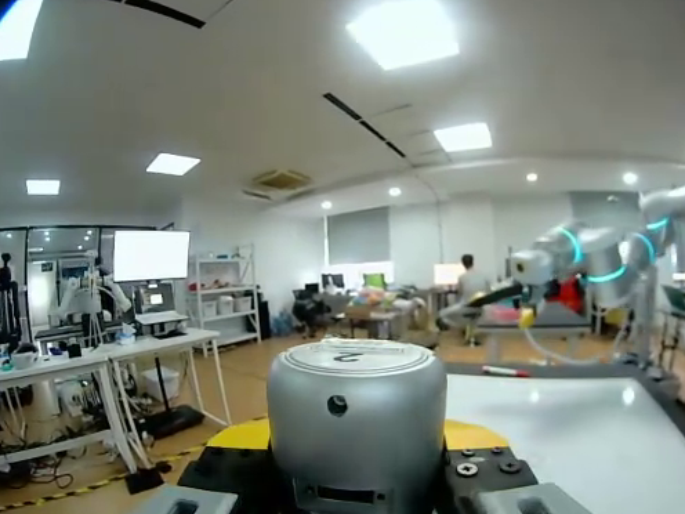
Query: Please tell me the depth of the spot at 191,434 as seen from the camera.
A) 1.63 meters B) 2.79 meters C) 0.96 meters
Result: A
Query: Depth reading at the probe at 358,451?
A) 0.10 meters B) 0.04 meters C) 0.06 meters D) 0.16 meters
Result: C
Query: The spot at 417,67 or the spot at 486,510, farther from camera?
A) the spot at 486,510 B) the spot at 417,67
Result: B
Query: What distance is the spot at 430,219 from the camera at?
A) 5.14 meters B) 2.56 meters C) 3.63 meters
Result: A
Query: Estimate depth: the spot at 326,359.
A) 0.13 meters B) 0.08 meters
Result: B
